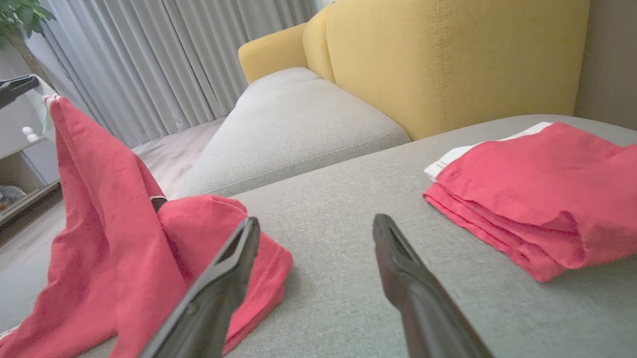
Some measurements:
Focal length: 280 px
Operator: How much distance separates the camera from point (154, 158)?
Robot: 257.6 cm
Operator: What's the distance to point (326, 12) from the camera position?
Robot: 147.4 cm
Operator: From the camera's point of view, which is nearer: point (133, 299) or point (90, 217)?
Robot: point (133, 299)
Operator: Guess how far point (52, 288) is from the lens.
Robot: 23.6 cm
